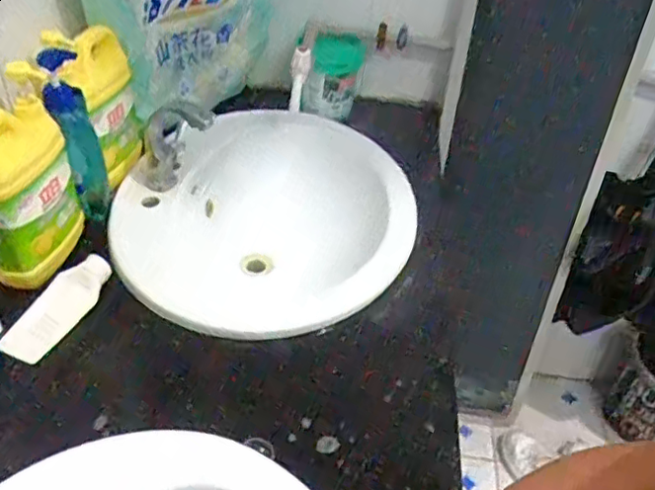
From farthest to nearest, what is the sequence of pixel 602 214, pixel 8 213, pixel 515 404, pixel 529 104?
pixel 515 404 → pixel 602 214 → pixel 529 104 → pixel 8 213

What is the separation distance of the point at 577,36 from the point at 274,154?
0.542m

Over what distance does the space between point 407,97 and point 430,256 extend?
1.375 feet

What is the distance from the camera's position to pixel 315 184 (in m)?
1.158

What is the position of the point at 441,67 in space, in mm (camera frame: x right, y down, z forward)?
(211, -329, 1145)

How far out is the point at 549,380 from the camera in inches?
63.65

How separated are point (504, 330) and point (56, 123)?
1184mm

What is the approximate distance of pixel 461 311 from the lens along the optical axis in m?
1.501

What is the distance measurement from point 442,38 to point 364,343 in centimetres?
84.3

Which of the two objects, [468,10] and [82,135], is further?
[468,10]

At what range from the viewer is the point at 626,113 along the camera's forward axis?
1200 millimetres

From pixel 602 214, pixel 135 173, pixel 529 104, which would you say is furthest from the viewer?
pixel 602 214

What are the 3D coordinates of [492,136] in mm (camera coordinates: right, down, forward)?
(339, -221, 1261)

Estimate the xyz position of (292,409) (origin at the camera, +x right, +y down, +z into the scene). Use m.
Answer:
(-0.039, 0.185, 0.669)

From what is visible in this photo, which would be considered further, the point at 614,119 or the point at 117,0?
the point at 614,119

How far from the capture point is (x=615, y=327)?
1.524 meters

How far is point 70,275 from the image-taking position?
75.3 cm

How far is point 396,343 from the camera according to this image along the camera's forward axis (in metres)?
0.752

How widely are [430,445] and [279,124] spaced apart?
0.666m

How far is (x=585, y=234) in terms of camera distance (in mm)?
1382

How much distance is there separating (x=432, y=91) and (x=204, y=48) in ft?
1.437

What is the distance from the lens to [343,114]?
44.77 inches
